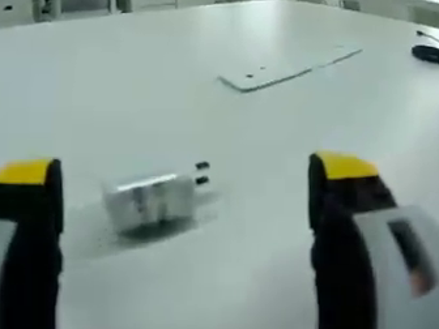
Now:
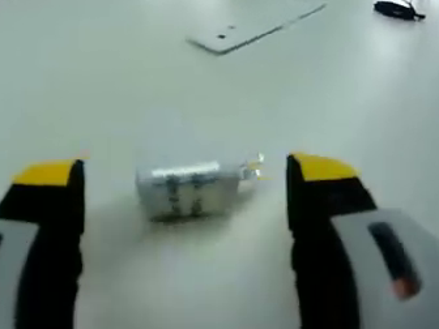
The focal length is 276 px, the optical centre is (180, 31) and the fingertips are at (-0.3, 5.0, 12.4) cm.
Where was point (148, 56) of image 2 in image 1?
[175, 89]
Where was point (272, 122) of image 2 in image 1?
[289, 157]
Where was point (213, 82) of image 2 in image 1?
[236, 120]
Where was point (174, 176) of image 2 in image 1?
[138, 188]
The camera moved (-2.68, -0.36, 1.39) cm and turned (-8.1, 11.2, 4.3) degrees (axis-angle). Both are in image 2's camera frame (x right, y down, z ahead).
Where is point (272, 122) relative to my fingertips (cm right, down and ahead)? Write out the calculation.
Match in image 1: (289, 157)
Lens distortion: too large to triangulate
Depth ≈ 18.7 cm
Right of the camera ≈ 6.8 cm
Down from the camera ≈ 6.6 cm
Offset = (right, down, depth) - fingertips = (6.8, 6.6, 18.7) - (-0.3, 5.0, 12.4) = (7.1, 1.6, 6.3) cm
Would closing now pinch that exact spot? no
